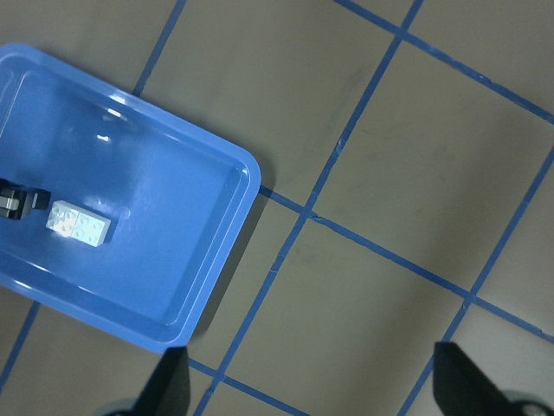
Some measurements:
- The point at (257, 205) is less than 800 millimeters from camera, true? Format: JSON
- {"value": true}
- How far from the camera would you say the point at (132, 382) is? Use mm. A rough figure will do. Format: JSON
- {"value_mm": 519}
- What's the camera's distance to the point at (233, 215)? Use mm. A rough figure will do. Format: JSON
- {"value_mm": 467}
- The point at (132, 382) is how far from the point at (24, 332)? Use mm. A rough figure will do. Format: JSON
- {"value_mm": 152}
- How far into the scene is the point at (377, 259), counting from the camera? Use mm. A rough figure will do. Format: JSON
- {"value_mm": 502}
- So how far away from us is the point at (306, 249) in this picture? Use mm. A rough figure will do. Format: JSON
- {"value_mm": 500}
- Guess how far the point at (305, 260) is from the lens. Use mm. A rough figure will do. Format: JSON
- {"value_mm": 502}
